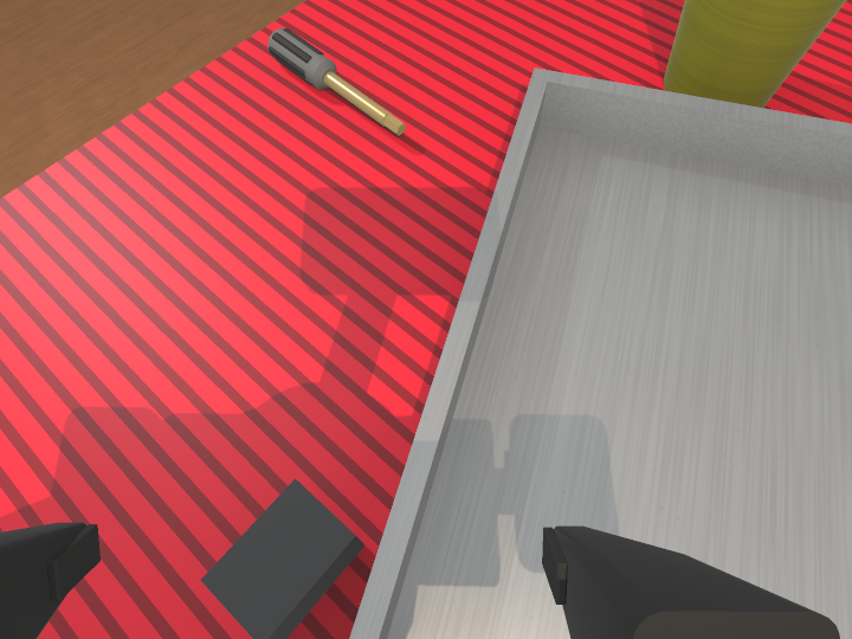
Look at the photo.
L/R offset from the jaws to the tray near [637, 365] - 10.8 centimetres right.
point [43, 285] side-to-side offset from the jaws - 14.4 centimetres left.
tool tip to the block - 4.2 centimetres.
